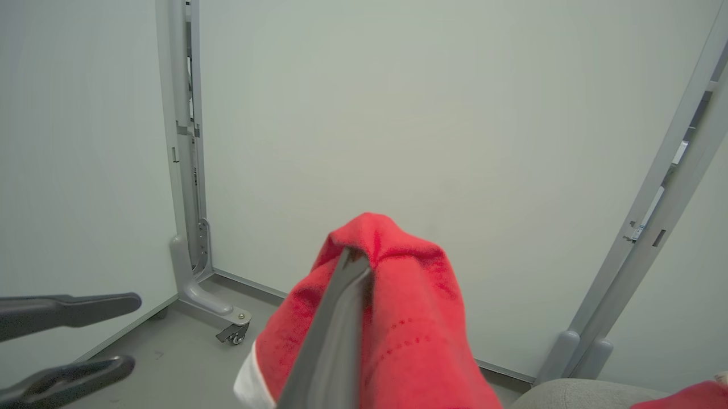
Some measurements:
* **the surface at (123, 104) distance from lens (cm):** 49.4
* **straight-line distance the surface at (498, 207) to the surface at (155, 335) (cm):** 88.6
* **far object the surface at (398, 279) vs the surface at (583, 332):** surface at (583, 332)
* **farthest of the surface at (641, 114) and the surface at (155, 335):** surface at (155, 335)
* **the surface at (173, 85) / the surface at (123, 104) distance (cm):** 13.8
